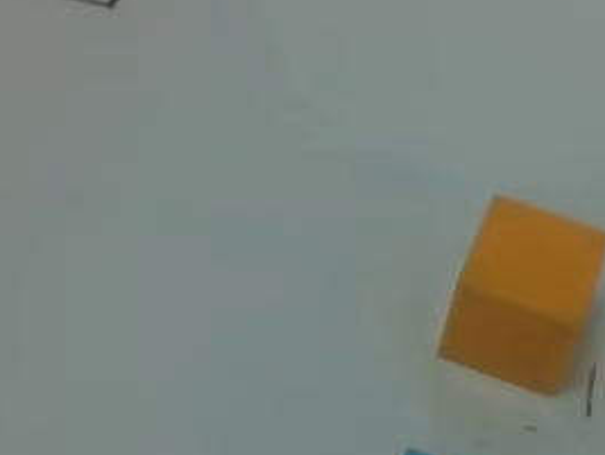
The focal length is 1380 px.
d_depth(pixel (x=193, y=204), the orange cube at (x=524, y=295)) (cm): 6.5
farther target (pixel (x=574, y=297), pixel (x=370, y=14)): pixel (x=370, y=14)
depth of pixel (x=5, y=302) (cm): 44.4
